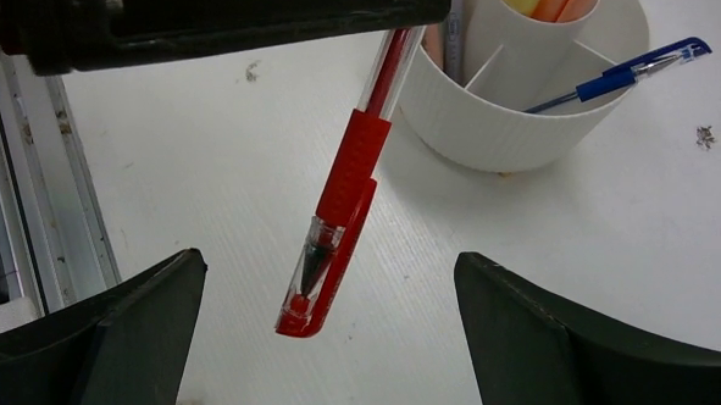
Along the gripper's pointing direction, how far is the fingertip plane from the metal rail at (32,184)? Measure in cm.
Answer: 14.8 centimeters.
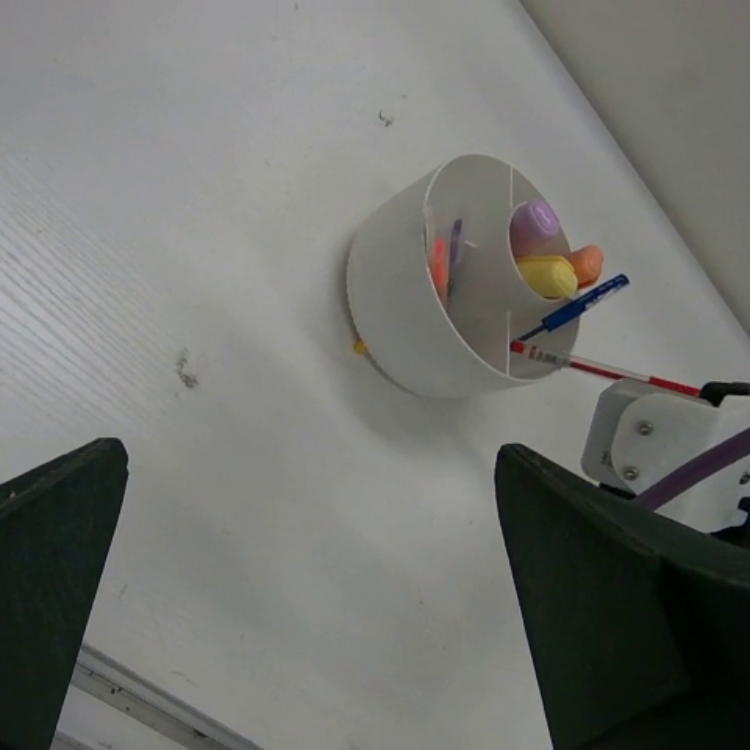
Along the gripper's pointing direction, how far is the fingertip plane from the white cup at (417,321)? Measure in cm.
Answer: 16.9 centimeters.
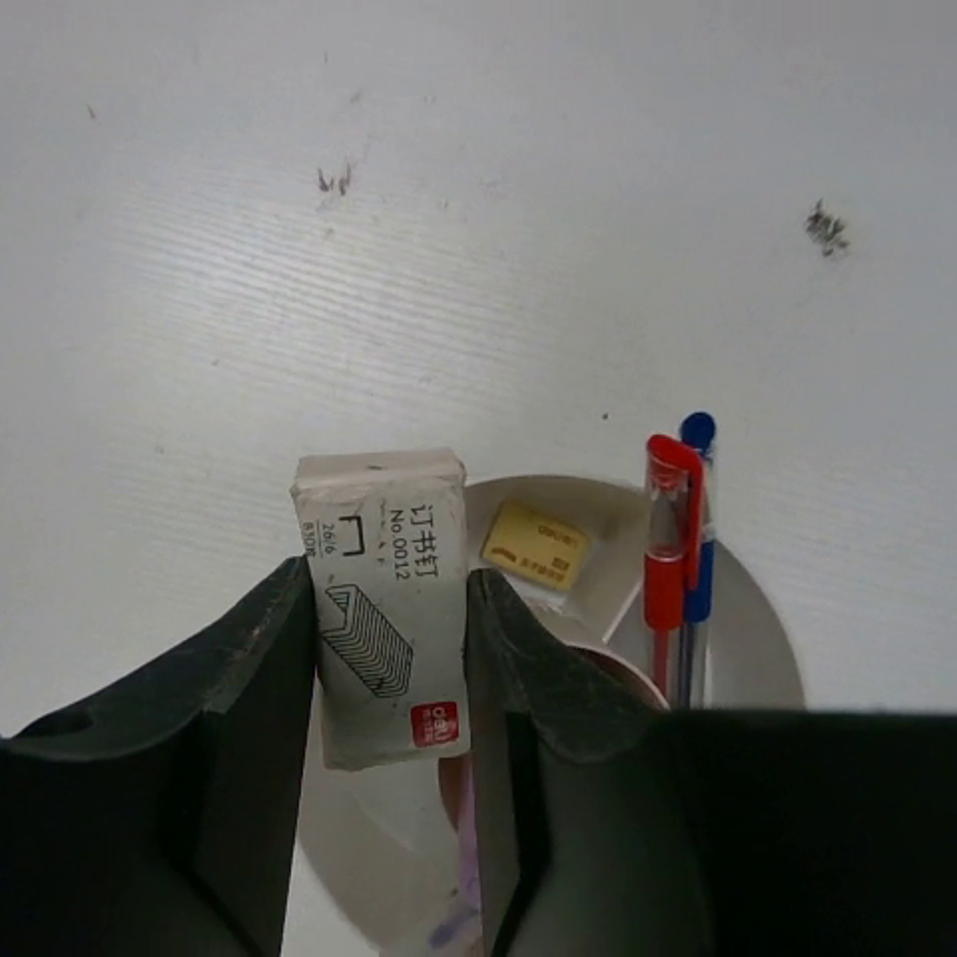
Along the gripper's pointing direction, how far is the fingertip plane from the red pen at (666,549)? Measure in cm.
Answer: 2.8 centimeters.
